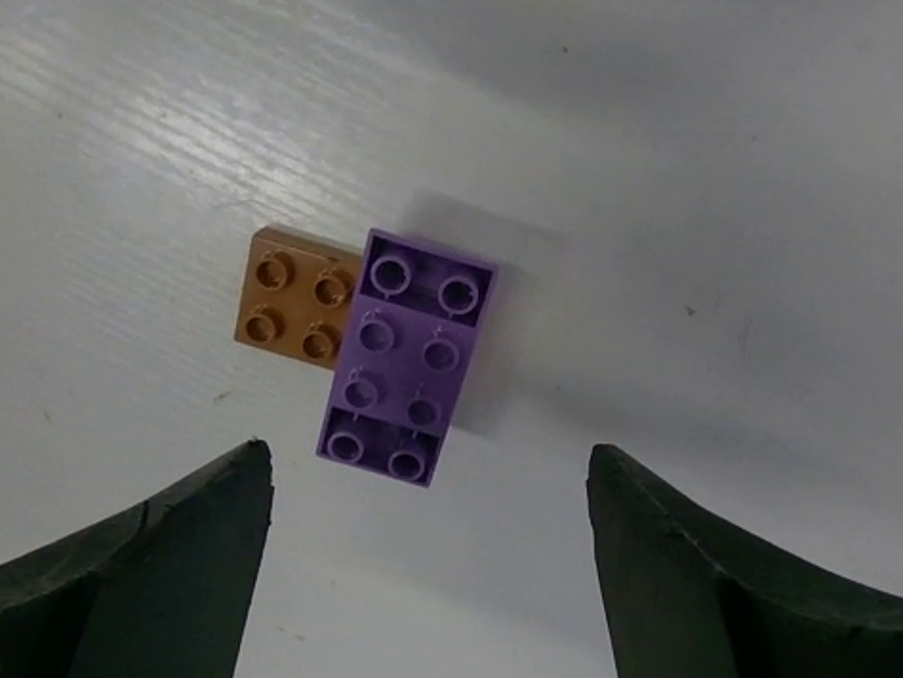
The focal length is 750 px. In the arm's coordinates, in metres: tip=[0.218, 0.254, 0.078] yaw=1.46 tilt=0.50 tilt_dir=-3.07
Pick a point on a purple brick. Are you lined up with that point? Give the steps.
Purple brick: pixel (423, 296)
Where the gripper would land: (449, 385)
Gap right in the image: about -0.006 m
Gap up in the image: about 0.021 m
Image right, in the arm's axes = (cos(yaw), sin(yaw)) = (cos(1.46), sin(1.46)) = (0.111, 0.994)
Image up, in the arm's axes = (-sin(yaw), cos(yaw)) = (-0.994, 0.111)
Move = gap right * image right + gap up * image up = -0.006 * (0.111, 0.994) + 0.021 * (-0.994, 0.111) = (-0.022, -0.004) m
New position = tip + move = (0.218, 0.254) + (-0.022, -0.004) = (0.196, 0.250) m
Length of the move = sqrt((-0.022)^2 + (-0.004)^2) = 0.022 m
Lined up (within 0.02 m)? 0.022 >= 0.02, so no
